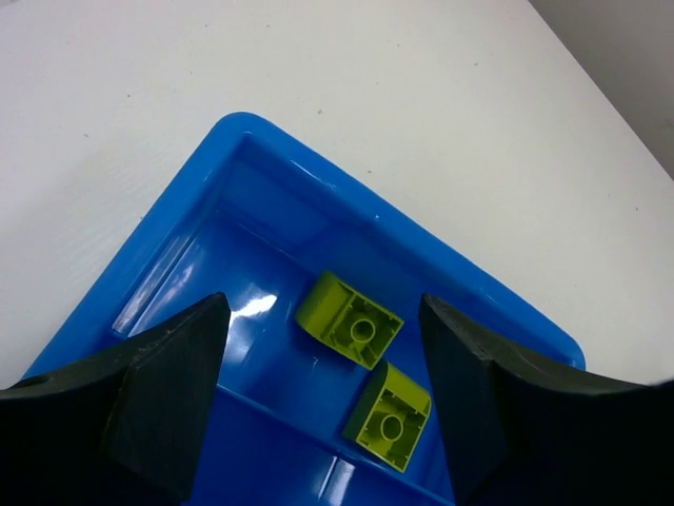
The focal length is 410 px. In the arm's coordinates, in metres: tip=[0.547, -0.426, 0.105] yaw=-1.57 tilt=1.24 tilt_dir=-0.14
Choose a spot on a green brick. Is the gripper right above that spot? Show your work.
Green brick: at (338, 315)
Going straight down, the gripper lands at: (271, 334)
Offset right in the picture ≈ 0.028 m
Offset up in the picture ≈ 0.008 m
Picture right, in the arm's axes = (cos(yaw), sin(yaw)) = (cos(-1.57), sin(-1.57)) = (0.001, -1.000)
Picture up, in the arm's axes = (-sin(yaw), cos(yaw)) = (1.000, 0.001)
Move = offset right × picture right + offset up × picture up = 0.028 × (0.001, -1.000) + 0.008 × (1.000, 0.001) = (0.008, -0.028) m
Target = tip + move = (0.547, -0.426) + (0.008, -0.028) = (0.555, -0.454) m
Distance to move = √(0.008² + (-0.028)²) = 0.029 m
Lined up (within 0.02 m)? 0.029 ≥ 0.02, so no
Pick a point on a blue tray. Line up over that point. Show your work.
Blue tray: at (258, 215)
Going straight down, the gripper lands at: (271, 334)
Offset right in the picture ≈ -0.016 m
Offset up in the picture ≈ 0.054 m
Picture right, in the arm's axes = (cos(yaw), sin(yaw)) = (cos(-1.57), sin(-1.57)) = (0.001, -1.000)
Picture up, in the arm's axes = (-sin(yaw), cos(yaw)) = (1.000, 0.001)
Move = offset right × picture right + offset up × picture up = -0.016 × (0.001, -1.000) + 0.054 × (1.000, 0.001) = (0.054, 0.016) m
Target = tip + move = (0.547, -0.426) + (0.054, 0.016) = (0.601, -0.410) m
Distance to move = √(0.054² + 0.016²) = 0.056 m
Lined up already (within 0.02 m)? 0.056 ≥ 0.02, so no
